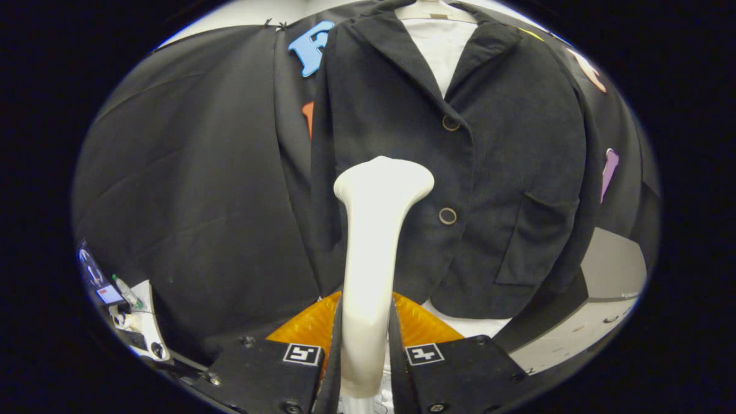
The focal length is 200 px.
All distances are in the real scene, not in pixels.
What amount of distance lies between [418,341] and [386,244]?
74 mm

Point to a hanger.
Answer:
[428, 5]

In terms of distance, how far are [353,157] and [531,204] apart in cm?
23.8

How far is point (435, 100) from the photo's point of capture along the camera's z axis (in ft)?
0.549

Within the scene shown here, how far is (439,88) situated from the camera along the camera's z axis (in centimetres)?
16.3

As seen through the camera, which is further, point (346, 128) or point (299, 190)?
point (299, 190)

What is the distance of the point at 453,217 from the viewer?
0.211 meters

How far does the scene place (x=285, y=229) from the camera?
851 millimetres

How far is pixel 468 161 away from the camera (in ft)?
0.610

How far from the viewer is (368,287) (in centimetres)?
11.2

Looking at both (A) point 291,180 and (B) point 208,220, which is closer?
(B) point 208,220

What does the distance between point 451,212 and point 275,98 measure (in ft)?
2.841

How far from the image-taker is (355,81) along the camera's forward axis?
20.6 cm

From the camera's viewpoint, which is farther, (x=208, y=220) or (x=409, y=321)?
(x=208, y=220)

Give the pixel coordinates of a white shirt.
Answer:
(440, 47)

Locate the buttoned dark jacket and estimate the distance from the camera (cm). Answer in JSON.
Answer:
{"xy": [511, 175], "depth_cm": 18.1}

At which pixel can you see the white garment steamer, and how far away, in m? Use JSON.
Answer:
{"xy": [372, 249], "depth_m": 0.126}

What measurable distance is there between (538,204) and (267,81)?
0.981 m

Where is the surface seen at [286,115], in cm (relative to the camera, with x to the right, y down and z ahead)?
(-33.8, -44.1, 69.3)

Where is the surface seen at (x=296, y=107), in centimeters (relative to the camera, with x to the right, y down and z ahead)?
(-29.3, -47.6, 68.5)

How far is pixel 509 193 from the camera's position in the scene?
0.189 m
